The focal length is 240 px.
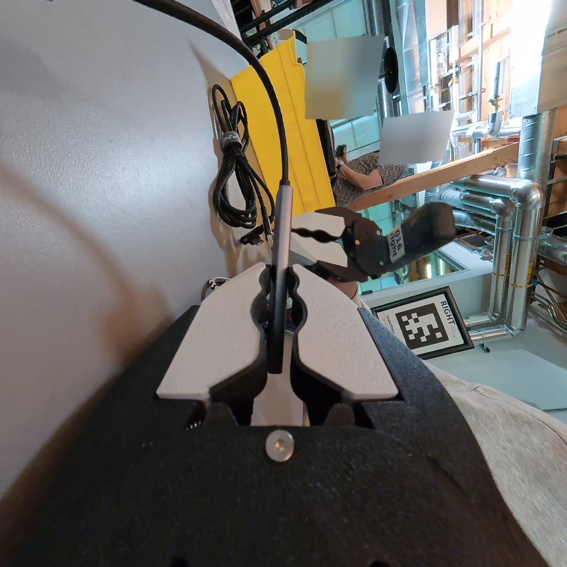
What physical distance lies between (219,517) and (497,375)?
3.427 metres

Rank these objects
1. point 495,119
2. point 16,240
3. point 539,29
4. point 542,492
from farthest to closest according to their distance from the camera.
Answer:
point 495,119, point 539,29, point 542,492, point 16,240

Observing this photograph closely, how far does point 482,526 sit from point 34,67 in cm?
16.7

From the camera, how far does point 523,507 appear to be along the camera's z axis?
0.725ft

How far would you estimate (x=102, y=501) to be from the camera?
0.043 metres

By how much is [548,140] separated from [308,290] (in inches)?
125.57

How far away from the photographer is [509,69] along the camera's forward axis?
2.124 meters

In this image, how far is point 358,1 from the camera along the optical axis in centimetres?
494.3

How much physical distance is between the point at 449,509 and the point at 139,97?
19.9 centimetres

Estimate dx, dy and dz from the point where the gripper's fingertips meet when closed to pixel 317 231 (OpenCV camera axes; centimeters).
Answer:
(4.0, -4.8, 12.1)

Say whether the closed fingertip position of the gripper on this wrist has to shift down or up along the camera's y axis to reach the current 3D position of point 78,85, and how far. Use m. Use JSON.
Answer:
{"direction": "up", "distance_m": 0.070}

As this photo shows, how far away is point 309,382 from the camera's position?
0.230ft

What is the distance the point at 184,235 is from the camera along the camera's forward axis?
0.139 meters

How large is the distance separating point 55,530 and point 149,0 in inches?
5.58

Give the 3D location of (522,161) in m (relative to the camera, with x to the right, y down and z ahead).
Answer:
(2.189, -1.115, 2.178)

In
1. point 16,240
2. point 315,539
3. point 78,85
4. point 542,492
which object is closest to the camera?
point 315,539

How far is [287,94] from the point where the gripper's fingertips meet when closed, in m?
0.325

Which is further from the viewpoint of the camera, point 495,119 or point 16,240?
point 495,119

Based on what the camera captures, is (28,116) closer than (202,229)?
Yes

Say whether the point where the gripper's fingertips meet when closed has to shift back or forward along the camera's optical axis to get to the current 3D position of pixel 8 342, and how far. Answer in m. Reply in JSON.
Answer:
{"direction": "back", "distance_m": 0.087}

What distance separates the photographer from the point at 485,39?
2864 mm

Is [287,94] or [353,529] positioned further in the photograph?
[287,94]

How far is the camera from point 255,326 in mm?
85

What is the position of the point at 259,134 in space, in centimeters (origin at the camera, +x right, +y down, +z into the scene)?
(-3.8, -23.2, 37.0)

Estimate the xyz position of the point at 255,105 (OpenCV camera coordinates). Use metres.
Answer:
(-0.042, -0.264, 0.352)

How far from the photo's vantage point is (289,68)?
0.325 m

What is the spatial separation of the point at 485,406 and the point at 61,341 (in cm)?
42.0
